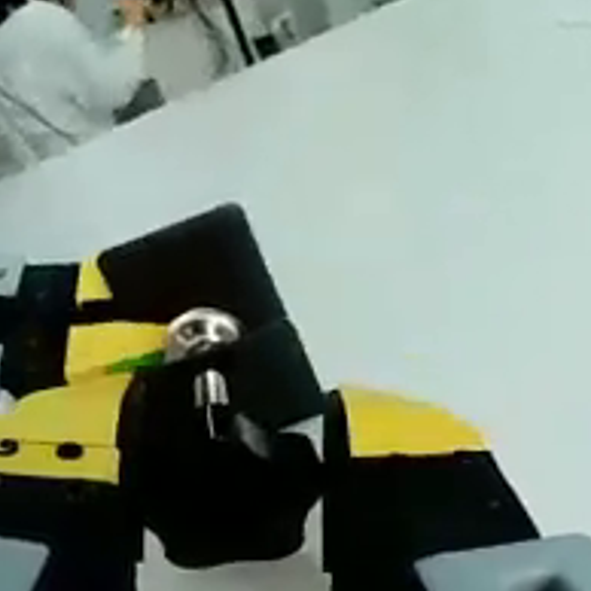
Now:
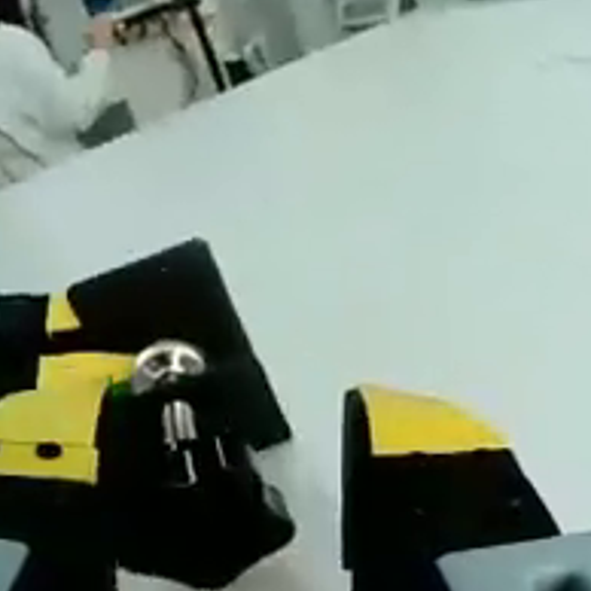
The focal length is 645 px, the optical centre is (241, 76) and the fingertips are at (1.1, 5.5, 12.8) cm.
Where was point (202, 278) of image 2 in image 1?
[236, 244]
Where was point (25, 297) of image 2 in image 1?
[55, 266]
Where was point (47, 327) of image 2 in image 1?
[77, 297]
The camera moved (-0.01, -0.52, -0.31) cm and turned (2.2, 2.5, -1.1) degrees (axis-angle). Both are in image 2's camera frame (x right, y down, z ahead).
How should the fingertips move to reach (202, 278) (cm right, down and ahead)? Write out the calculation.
Match in image 1: (236, 244)
Lens distortion: small
Corrected for the turn = (236, 244) rotated by (-2.2, -2.5, 1.1) degrees = (204, 271)
Parallax in y = 271 - 278 = -7 px, too small to triangulate
Estimated depth ≈ 19.9 cm
Right of the camera ≈ -1.2 cm
Down from the camera ≈ 6.5 cm
From the fingertips = (right, down, depth) - fingertips = (-1.2, 6.5, 19.9) - (1.1, 5.5, 12.8) = (-2.3, 1.0, 7.1) cm
Between the fingers? no
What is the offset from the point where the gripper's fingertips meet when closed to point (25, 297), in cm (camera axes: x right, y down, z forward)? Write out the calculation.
Match in image 1: (55, 266)
Lens distortion: too large to triangulate
Estimated depth ≈ 21.3 cm
Right of the camera ≈ -7.8 cm
Down from the camera ≈ 7.9 cm
From the fingertips = (right, down, depth) - fingertips = (-7.8, 7.9, 21.3) - (1.1, 5.5, 12.8) = (-8.9, 2.4, 8.5) cm
Between the fingers? no
